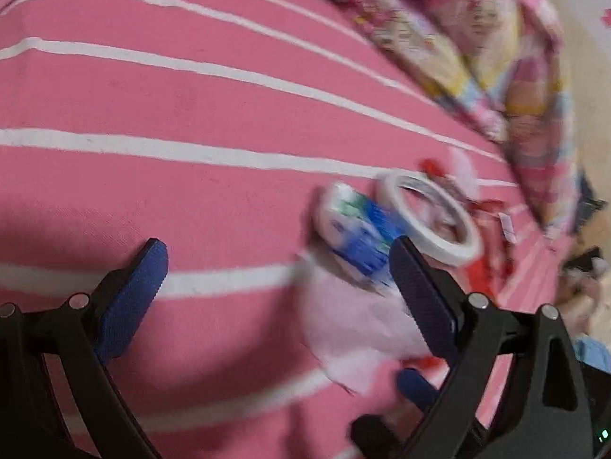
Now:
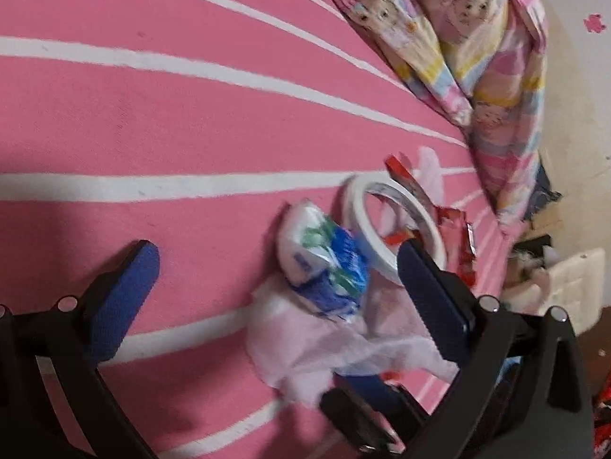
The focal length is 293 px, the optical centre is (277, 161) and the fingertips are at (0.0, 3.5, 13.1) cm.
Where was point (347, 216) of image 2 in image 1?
[386, 202]
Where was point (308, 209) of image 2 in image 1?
[345, 186]
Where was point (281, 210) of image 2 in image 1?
[323, 189]
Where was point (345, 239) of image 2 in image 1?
[382, 213]
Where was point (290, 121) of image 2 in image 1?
[328, 122]
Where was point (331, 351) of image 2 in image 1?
[377, 319]
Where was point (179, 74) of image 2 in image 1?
[233, 79]
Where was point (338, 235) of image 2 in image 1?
[375, 209]
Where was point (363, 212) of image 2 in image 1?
[400, 201]
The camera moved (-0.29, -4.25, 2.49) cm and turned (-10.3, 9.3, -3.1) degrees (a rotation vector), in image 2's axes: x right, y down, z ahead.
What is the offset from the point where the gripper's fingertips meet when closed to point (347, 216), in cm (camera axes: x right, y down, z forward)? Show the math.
In image 1: (386, 202)
Lens distortion: small
Without the rotation = (386, 202) rotated by (10.3, -9.3, 3.1) degrees = (333, 153)
Disparity in y = 153 - 216 = -63 px
Pixels from centre = 153 - 161 = -8 px
Depth = (focal length * move down - pixels from centre * move ahead) / disparity = (293 * (-4.25) - (-8) * 2.49) / (-63) = (-1245.25 - (-19.92)) / (-63) = -1225.33 / (-63) = 19.4 cm
Right of the camera ~ 4.8 cm
Down from the camera ~ 3.8 cm
Offset = (right, down, depth) - fingertips = (4.8, 3.8, 19.4) - (0.0, 3.5, 13.1) = (4.8, 0.3, 6.3) cm
Between the fingers? no
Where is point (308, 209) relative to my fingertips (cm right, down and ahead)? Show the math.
In image 1: (345, 186)
Lens distortion: small
Without the rotation = (345, 186) rotated by (10.3, -9.3, 3.1) degrees = (296, 135)
Disparity in y = 135 - 209 = -74 px
Pixels from centre = 135 - 161 = -26 px
Depth = (focal length * move down - pixels from centre * move ahead) / disparity = (293 * (-4.25) - (-26) * 2.49) / (-74) = (-1245.25 - (-64.74)) / (-74) = -1180.51 / (-74) = 16.0 cm
Right of the camera = (x - centre x) * depth / focal length = (308 - 277) * 16.0 / 293 = 1.7 cm
Down from the camera = (y - centre y) * depth / focal length = (209 - 161) * 16.0 / 293 = 2.6 cm
Offset = (right, down, depth) - fingertips = (1.7, 2.6, 16.0) - (0.0, 3.5, 13.1) = (1.7, -0.9, 2.9) cm
Between the fingers? no
